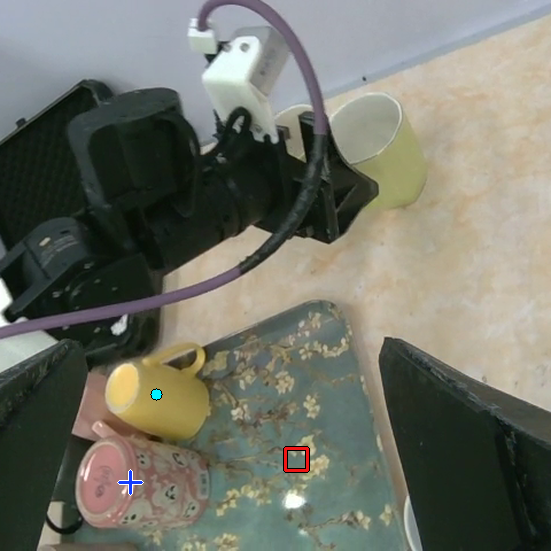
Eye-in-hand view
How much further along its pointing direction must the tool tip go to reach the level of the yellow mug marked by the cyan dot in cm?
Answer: 17.2
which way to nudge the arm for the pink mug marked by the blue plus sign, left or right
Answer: left
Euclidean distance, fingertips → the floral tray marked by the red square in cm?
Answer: 39.4
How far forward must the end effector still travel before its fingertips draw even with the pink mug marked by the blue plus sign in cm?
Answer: 7.4
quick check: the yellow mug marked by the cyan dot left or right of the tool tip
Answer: left
